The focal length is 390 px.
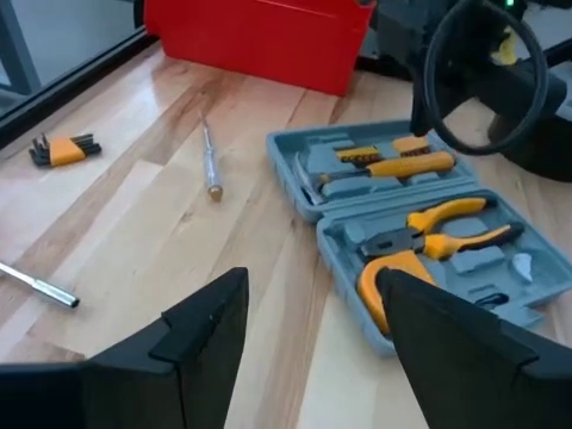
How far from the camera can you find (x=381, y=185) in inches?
14.61

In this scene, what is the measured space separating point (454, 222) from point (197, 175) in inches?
9.83

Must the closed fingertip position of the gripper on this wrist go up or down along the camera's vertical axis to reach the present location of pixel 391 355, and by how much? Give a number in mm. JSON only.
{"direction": "down", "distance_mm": 79}

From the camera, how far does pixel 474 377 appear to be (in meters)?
0.066

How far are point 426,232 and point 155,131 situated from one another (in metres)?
0.300

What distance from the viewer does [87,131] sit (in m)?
0.410

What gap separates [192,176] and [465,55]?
0.263m

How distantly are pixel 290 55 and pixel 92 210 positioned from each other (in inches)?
12.50

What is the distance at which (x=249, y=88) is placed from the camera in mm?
520

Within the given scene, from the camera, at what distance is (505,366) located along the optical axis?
5.8 cm

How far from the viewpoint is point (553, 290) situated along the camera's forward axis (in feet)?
1.004

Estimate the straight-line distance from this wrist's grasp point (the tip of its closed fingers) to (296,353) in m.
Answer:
0.174

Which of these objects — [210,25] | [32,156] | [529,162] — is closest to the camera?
[32,156]

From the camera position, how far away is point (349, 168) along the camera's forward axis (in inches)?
15.11

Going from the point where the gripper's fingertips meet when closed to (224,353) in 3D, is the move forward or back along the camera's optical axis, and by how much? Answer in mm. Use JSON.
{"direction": "back", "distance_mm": 30}

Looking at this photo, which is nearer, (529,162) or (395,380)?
(395,380)

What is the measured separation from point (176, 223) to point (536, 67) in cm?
29.7

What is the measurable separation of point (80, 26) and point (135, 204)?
266.2cm

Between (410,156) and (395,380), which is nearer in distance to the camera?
(395,380)

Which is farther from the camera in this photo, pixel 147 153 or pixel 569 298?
pixel 147 153

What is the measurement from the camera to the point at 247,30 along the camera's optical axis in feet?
1.618

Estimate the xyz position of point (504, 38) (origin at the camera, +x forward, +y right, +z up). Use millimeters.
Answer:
(299, 171, 137)

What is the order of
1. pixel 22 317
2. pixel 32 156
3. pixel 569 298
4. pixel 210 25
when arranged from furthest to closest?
pixel 210 25 > pixel 32 156 > pixel 569 298 > pixel 22 317

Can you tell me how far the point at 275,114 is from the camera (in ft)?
1.578

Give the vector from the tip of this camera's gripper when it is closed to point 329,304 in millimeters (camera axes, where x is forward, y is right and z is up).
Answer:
(187, 23, -49)

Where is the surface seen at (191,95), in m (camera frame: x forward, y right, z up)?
(0.488, -0.120, 0.150)

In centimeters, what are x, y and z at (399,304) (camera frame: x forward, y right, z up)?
(9.5, 2.8, -2.2)
